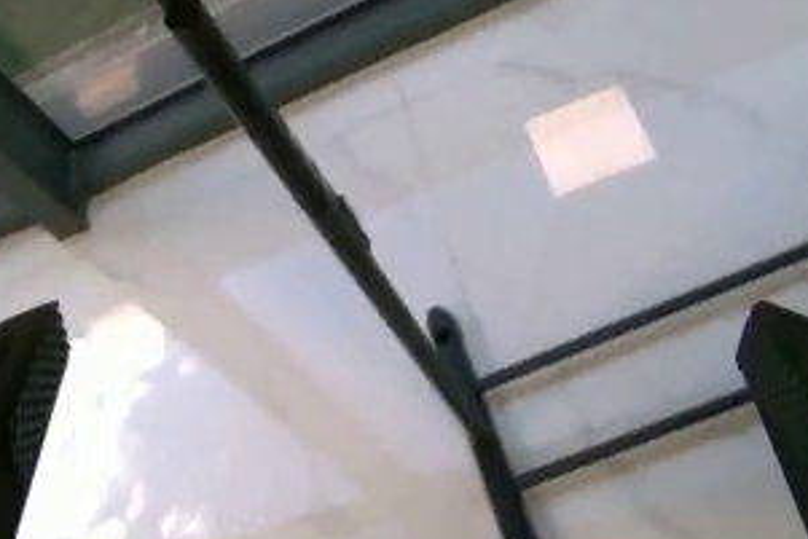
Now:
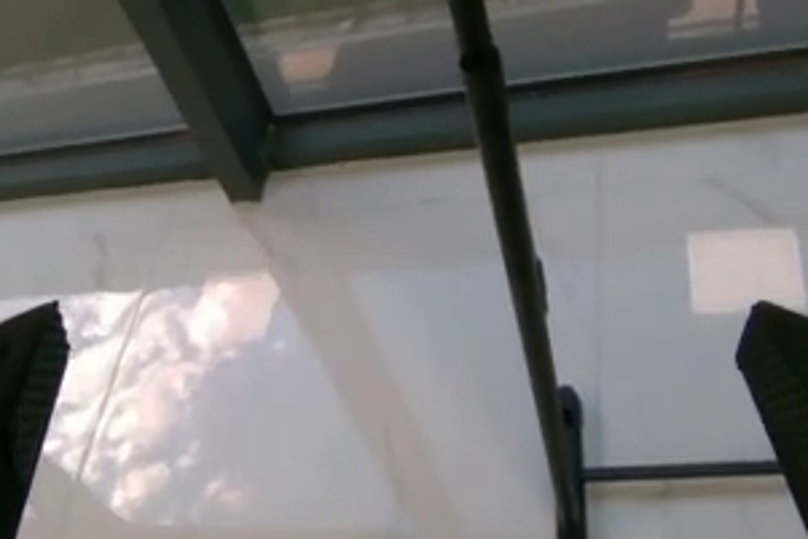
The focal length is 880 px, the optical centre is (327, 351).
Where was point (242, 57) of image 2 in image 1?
[23, 98]
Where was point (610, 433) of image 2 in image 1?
[492, 336]
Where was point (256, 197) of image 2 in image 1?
[82, 227]
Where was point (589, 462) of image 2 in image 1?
[481, 372]
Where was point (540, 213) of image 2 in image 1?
[361, 150]
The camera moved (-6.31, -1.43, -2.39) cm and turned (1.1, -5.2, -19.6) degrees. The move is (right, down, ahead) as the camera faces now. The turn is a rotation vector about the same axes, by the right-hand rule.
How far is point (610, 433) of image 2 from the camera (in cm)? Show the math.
In image 1: (492, 336)
Lens distortion: small
Corrected for the turn = (492, 336) rotated by (-1.1, 5.2, 19.6) degrees = (567, 424)
Parallax in x = 567 - 610 = -43 px
Pixels from centre = 567 - 327 = 240 px
Depth = (focal length * move right - pixels from centre * move ahead) / parallax = (880 * (-6.31) - 240 * (-2.39)) / (-43) = (-5552.8 - (-573.6)) / (-43) = -4979.2 / (-43) = 115.8 cm
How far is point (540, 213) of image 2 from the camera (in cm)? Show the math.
In image 1: (361, 150)
Lens distortion: small
Corrected for the turn = (361, 150) rotated by (-1.1, 5.2, 19.6) degrees = (503, 202)
Parallax in x = 503 - 540 = -37 px
Pixels from centre = 503 - 327 = 176 px
Depth = (focal length * move right - pixels from centre * move ahead) / parallax = (880 * (-6.31) - 176 * (-2.39)) / (-37) = (-5552.8 - (-420.64)) / (-37) = -5132.16 / (-37) = 138.7 cm
